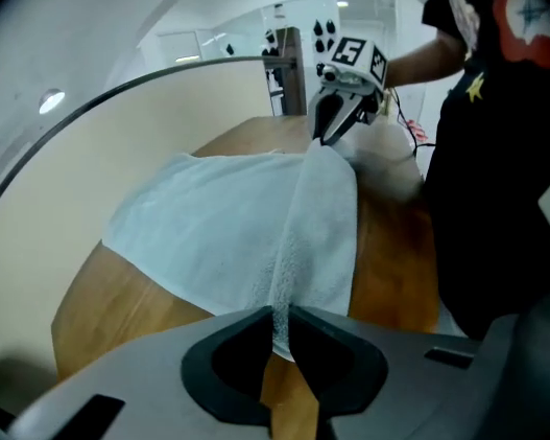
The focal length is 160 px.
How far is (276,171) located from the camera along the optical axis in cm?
28.2

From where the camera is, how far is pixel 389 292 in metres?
0.121

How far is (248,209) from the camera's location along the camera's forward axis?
0.746 feet

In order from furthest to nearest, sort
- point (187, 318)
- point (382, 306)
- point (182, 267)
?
point (182, 267), point (187, 318), point (382, 306)

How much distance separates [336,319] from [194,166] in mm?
421

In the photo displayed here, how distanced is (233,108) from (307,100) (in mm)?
1002

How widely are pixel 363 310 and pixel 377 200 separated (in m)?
0.156

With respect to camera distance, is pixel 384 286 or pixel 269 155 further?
pixel 269 155

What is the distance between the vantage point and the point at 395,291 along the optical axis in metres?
0.121

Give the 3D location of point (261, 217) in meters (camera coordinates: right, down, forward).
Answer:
(-0.018, -0.003, 0.212)

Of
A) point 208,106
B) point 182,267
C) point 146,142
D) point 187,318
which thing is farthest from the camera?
point 208,106

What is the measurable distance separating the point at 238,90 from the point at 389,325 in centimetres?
78.6

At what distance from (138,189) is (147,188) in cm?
2.6

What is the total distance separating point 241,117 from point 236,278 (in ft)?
2.172

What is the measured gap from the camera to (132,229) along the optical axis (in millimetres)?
256

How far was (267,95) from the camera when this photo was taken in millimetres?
686

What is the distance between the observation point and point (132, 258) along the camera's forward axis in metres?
0.206

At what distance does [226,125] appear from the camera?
0.544m

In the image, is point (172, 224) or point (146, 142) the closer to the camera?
point (172, 224)

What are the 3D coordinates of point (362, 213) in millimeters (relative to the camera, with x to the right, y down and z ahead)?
(115, -9, 191)

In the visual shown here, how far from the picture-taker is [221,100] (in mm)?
485

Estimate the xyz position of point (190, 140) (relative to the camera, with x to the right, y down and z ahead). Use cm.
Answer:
(-26.4, -25.2, 43.8)

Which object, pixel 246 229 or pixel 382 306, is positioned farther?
pixel 246 229
